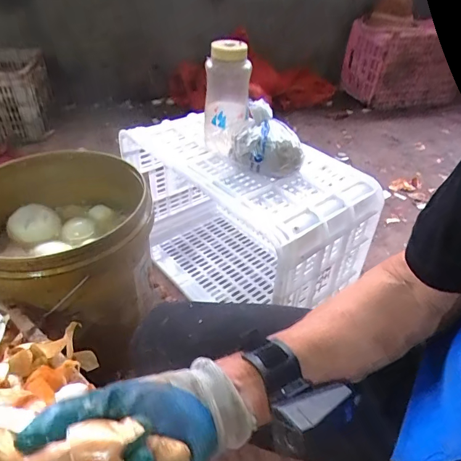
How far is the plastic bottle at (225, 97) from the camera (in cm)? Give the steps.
Endpoints: (228, 39), (226, 155)
True span ≈ 22.1 cm
Apparent span = √((228 − 226)² + (155 − 39)²) = 116 px
Focal length ≈ 390 px
Distance from the camera = focal length × true span ÷ apparent span = 390 × 22.1 ÷ 116 = 74.3 cm
